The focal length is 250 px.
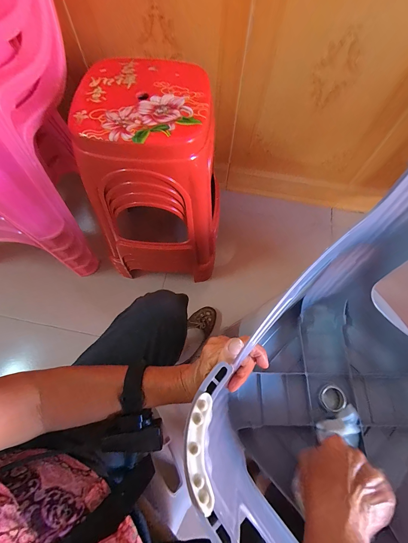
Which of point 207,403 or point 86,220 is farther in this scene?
point 86,220

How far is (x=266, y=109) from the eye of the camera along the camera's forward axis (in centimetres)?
72.1

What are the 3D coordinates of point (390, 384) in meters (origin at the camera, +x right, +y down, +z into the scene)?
(0.289, 0.176, 0.390)

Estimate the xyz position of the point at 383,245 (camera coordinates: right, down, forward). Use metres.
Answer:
(0.213, -0.030, 0.298)

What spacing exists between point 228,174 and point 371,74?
497 millimetres

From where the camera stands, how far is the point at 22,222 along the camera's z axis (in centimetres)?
56.2

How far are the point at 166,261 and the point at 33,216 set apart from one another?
0.343 m

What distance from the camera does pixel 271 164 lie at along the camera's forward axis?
3.007 ft

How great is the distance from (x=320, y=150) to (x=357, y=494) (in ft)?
2.875

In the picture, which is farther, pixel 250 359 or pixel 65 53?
pixel 65 53

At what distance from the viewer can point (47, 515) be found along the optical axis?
9.68 inches

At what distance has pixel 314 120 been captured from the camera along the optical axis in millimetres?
740

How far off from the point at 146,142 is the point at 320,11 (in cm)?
45.7

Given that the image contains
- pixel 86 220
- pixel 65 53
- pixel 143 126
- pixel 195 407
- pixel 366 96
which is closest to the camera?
pixel 195 407

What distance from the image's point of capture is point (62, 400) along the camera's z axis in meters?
0.303

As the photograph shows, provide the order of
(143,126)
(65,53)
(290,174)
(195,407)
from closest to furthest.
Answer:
1. (195,407)
2. (143,126)
3. (65,53)
4. (290,174)

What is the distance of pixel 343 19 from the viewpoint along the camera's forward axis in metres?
0.523

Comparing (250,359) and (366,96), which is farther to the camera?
(366,96)

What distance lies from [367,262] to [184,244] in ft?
1.477

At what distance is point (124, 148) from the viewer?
44.5 cm

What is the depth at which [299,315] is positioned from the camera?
41.0 centimetres

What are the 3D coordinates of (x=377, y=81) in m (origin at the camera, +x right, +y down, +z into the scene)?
(0.431, -0.474, 0.625)

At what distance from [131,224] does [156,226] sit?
0.348 ft
